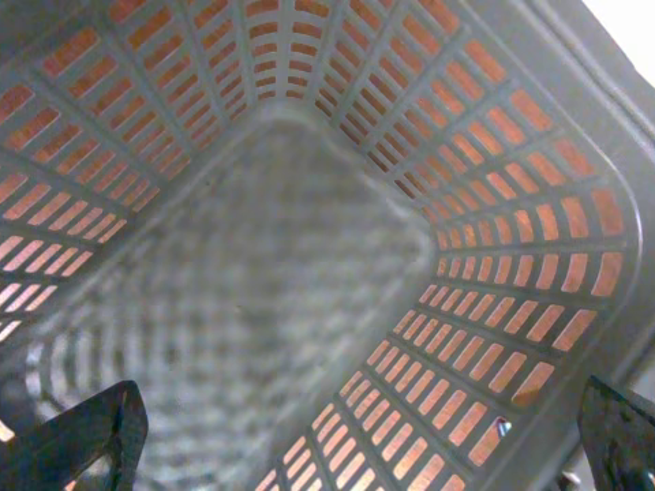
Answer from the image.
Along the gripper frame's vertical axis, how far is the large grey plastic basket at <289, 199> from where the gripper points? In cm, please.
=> Down 6.9 centimeters
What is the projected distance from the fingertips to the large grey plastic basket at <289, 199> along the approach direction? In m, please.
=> 0.314 meters
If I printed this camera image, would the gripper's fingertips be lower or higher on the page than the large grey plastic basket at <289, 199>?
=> Lower
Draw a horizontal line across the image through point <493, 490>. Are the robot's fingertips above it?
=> Yes
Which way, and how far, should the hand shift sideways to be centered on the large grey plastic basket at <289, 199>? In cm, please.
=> Left 7.0 centimeters
